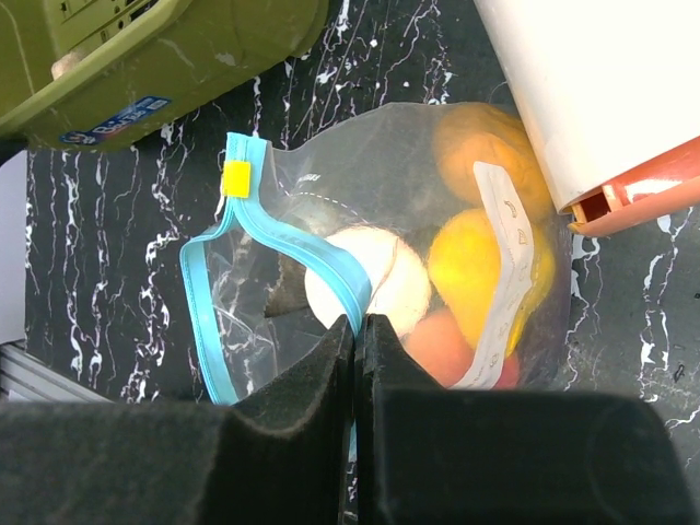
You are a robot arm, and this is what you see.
The camera depth at point 452,190 is 8 inches.
The estimated distance from point 498,304 to point 311,259 is 3 inches.
The camera is separated from point 119,72 by 14 inches.
